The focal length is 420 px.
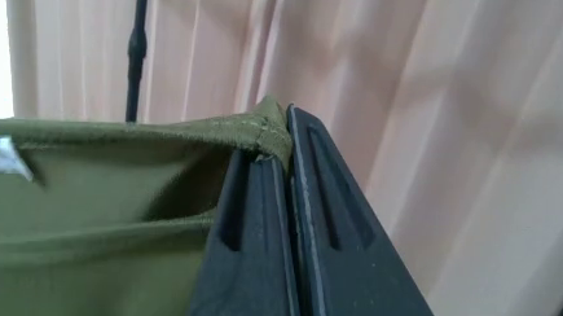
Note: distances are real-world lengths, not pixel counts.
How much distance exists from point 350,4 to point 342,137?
0.241m

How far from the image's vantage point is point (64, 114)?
1.268 m

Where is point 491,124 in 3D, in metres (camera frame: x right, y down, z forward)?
(0.322, -0.051, 0.667)

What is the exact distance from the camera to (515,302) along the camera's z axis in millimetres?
770

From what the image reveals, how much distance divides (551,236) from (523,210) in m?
0.057

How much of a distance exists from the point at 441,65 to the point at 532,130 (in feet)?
0.528

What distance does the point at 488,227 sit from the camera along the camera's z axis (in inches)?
29.10

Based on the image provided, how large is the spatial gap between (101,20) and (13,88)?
62.5cm

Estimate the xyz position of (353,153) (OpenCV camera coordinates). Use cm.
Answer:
(13.5, -0.8, 80.4)

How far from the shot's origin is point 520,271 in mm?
742

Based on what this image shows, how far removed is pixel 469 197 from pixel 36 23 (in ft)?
3.968

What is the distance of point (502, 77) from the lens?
2.075 ft

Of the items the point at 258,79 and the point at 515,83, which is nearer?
the point at 515,83

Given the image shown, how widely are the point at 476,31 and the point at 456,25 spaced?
31mm

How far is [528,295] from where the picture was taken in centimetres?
75.7

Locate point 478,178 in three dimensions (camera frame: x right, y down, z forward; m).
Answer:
(0.320, 0.032, 0.710)

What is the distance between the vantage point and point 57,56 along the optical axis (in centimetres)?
117.3

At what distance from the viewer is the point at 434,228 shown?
784mm

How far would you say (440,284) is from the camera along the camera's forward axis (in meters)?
0.829

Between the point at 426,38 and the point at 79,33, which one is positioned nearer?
the point at 426,38
